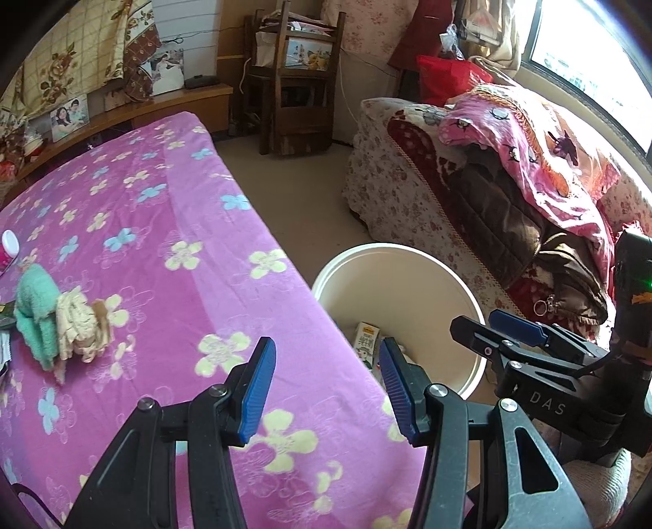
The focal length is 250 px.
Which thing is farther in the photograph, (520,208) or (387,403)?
(520,208)

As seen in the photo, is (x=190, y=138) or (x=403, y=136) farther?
(x=403, y=136)

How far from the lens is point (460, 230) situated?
517 millimetres

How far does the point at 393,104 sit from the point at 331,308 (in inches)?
24.24

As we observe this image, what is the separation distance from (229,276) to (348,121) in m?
1.463

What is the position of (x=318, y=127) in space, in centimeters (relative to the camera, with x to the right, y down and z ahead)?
(-3.6, -83.6, 119.3)

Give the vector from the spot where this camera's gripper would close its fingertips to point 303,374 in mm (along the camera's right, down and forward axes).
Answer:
(-15, 30, 32)

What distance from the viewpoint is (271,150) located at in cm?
121.8

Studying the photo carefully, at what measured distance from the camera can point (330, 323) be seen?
0.194 m

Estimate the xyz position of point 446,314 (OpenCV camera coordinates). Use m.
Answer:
(0.205, 0.059, 0.388)

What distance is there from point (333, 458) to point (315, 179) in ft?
3.855

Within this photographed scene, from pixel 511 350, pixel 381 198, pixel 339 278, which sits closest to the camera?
pixel 511 350

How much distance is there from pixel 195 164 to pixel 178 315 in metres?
0.259

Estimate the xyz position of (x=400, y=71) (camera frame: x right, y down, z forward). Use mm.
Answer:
(429, -1188, 1004)

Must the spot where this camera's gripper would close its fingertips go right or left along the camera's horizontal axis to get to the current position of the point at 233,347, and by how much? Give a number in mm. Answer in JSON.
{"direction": "left", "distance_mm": 65}

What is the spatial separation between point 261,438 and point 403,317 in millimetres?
400

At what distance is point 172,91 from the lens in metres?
0.915

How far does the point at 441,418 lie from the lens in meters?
0.062

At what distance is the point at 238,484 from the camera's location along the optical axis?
0.353 ft

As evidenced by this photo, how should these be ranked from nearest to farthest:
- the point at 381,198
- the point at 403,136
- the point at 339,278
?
the point at 339,278 < the point at 403,136 < the point at 381,198

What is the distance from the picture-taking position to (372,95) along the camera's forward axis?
1.175m

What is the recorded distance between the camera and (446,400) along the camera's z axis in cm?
6.9

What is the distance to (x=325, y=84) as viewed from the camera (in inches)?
42.26

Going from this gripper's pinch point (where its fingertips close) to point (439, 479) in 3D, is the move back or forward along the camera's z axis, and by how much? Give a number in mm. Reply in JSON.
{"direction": "back", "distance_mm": 90}

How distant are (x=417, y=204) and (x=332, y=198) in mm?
493

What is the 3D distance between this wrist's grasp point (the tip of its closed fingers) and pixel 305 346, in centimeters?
4.9

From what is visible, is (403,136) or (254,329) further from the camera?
(403,136)
